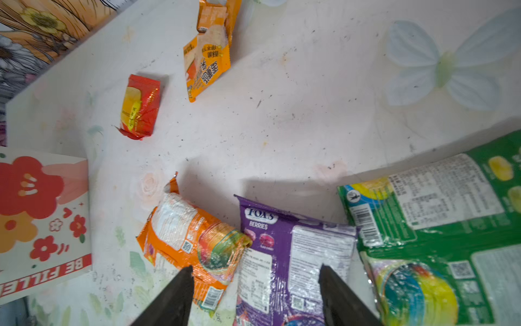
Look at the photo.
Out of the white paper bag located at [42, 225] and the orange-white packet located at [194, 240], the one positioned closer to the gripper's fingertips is the orange-white packet.
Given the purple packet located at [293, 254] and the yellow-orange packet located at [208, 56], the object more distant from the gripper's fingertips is the yellow-orange packet.
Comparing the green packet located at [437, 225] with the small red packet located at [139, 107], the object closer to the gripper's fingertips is the green packet.
